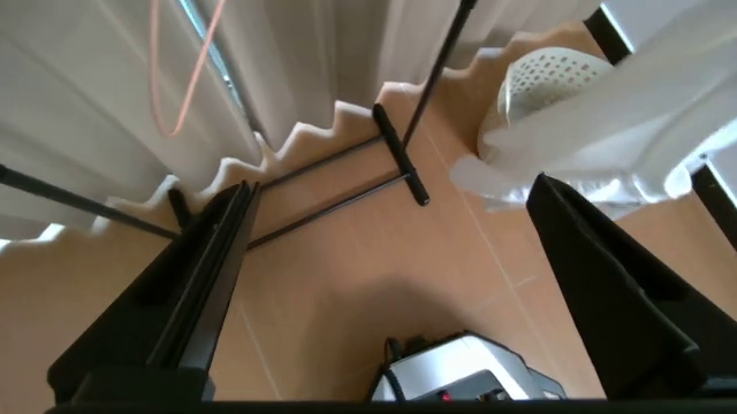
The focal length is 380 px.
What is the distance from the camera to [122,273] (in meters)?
1.177

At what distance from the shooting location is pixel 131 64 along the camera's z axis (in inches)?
27.43

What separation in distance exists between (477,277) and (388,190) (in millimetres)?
420

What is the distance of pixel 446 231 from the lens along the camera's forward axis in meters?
1.289

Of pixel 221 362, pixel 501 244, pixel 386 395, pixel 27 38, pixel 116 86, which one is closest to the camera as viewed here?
pixel 27 38

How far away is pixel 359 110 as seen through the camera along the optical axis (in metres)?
1.363

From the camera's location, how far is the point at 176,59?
715mm

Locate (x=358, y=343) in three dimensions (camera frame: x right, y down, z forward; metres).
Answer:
(-0.021, 0.429, 1.182)

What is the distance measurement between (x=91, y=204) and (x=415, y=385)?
2.640ft

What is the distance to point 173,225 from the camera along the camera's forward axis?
1217mm

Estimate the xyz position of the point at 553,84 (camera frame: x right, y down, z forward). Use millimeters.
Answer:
(630, -412, 1255)

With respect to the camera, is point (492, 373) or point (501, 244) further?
point (501, 244)

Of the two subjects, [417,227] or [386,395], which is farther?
[417,227]

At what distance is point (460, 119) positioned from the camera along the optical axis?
4.556 ft

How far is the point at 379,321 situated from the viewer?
1204mm

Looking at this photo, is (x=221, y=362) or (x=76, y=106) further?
(x=221, y=362)

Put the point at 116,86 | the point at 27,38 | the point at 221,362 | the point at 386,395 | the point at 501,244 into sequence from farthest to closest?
the point at 501,244, the point at 221,362, the point at 386,395, the point at 116,86, the point at 27,38

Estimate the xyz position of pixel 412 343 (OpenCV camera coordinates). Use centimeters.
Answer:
(14.9, 42.9, 118.1)

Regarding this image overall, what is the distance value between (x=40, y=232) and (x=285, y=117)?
83.7 centimetres

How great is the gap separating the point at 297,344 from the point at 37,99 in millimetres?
882

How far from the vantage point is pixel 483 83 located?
1432 mm

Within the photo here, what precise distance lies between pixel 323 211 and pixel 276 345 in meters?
0.448

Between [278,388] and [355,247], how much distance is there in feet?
1.603
